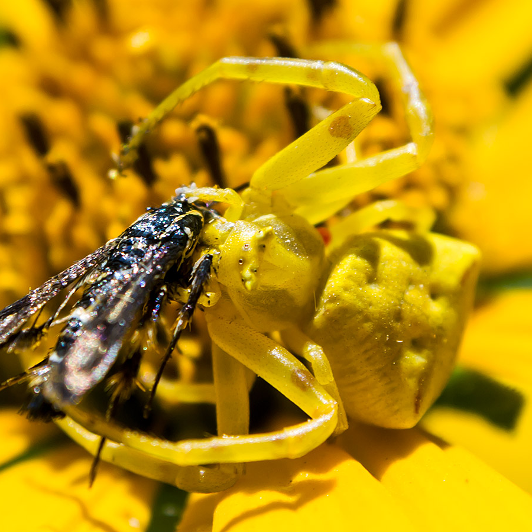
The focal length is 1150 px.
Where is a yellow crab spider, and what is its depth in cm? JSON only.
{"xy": [312, 288], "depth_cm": 3.7}
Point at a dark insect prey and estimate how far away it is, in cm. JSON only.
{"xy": [101, 308], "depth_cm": 3.2}
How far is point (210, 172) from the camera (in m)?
0.04
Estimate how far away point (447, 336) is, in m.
0.04
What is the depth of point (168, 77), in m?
0.05
